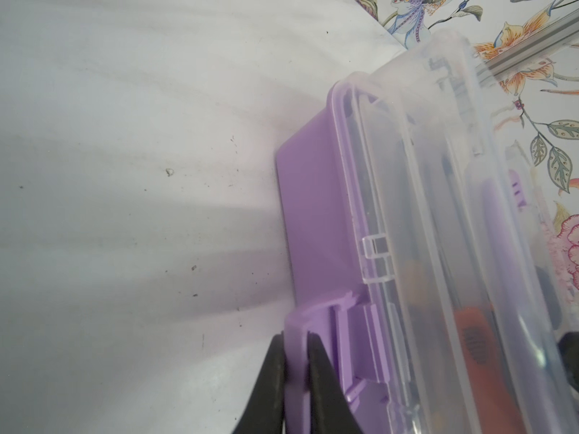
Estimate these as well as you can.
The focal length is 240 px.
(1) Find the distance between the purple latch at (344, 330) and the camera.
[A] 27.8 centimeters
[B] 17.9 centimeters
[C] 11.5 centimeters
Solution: [C] 11.5 centimeters
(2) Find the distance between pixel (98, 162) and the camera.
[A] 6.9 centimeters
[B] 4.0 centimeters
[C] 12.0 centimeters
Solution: [C] 12.0 centimeters
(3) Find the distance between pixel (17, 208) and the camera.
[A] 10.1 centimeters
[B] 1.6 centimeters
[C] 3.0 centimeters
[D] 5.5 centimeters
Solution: [A] 10.1 centimeters
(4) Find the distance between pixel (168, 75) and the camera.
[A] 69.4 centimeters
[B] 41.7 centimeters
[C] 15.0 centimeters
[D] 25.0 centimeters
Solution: [C] 15.0 centimeters
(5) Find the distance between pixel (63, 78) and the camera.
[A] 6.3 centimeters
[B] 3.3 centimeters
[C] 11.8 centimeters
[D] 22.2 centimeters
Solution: [C] 11.8 centimeters
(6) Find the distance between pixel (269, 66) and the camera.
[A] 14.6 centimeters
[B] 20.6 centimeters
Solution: [B] 20.6 centimeters
